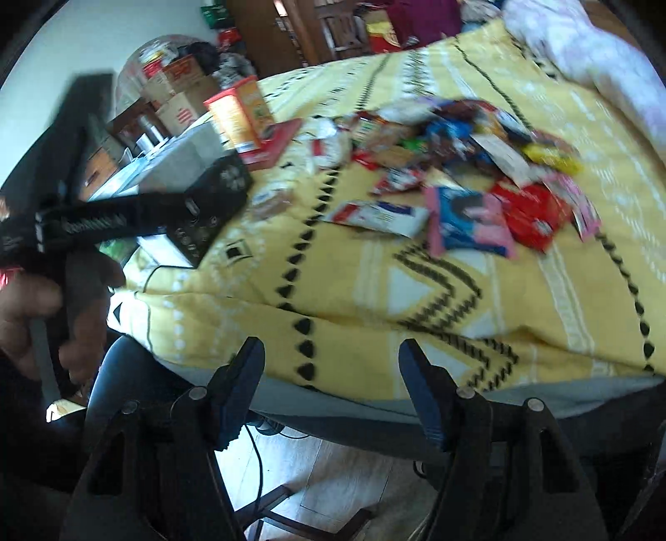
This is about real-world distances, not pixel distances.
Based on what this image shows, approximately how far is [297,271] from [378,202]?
0.10 m

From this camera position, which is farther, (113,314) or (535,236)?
(113,314)

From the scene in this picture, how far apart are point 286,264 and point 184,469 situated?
212 mm

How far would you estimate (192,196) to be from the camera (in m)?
0.28

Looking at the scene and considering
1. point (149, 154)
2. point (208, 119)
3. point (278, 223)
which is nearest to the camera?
point (278, 223)

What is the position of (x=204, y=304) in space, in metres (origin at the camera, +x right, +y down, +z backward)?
(-0.140, 0.031, -0.255)

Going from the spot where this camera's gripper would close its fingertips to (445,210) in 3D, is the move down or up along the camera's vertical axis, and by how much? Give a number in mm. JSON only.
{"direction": "up", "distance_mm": 92}

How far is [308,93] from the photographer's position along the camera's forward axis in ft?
2.07

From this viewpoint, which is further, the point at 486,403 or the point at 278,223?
the point at 278,223

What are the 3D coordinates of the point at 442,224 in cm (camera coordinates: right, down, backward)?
(9.2, -4.4, -19.8)

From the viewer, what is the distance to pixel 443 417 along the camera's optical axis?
6.5 cm

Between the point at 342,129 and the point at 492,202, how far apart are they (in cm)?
24.6

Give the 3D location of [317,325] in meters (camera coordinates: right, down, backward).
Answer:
(-0.011, 0.038, -0.200)

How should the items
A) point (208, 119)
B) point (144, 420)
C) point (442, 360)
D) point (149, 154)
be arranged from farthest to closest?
point (149, 154)
point (208, 119)
point (442, 360)
point (144, 420)

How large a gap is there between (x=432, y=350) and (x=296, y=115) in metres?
0.59

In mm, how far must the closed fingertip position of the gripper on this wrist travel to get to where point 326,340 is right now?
66

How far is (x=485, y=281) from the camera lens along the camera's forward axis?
17.2cm

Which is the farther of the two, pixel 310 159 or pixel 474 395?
pixel 310 159

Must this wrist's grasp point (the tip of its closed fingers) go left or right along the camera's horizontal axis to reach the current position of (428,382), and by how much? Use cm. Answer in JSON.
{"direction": "right", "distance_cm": 3.3}

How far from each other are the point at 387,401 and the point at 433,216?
156 millimetres

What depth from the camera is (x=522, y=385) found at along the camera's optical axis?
0.448ft

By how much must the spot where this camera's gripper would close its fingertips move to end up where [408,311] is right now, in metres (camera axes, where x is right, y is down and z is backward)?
(0.054, -0.012, -0.046)

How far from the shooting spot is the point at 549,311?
138 mm

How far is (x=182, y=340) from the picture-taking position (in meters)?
0.26

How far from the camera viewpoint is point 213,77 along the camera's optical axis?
141.1 cm

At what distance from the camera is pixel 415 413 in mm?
157

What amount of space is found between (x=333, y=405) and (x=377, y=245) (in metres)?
0.14
